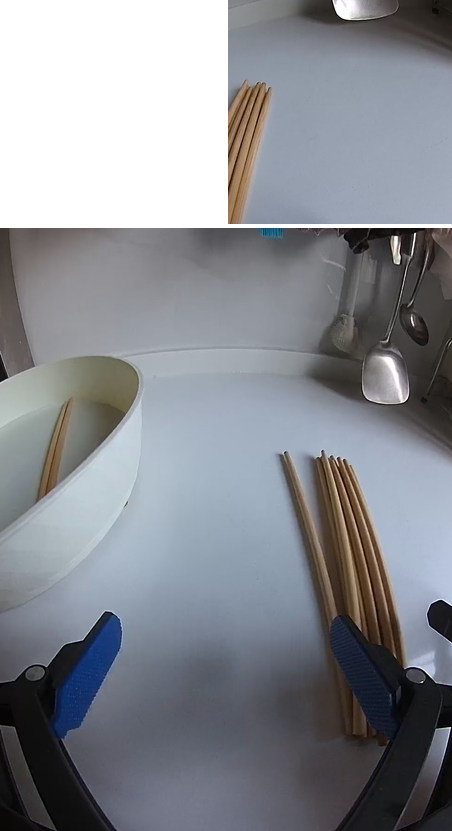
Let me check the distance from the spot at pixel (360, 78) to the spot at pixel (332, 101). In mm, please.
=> 46 millimetres
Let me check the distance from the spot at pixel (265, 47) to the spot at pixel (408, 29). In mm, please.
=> 200 millimetres
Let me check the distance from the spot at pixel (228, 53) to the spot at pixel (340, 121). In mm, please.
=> 217 millimetres
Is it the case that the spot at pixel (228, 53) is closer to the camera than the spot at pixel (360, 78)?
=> nope
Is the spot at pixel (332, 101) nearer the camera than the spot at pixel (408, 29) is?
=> yep
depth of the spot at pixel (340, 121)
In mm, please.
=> 204 millimetres
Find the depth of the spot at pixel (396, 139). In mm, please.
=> 187 millimetres
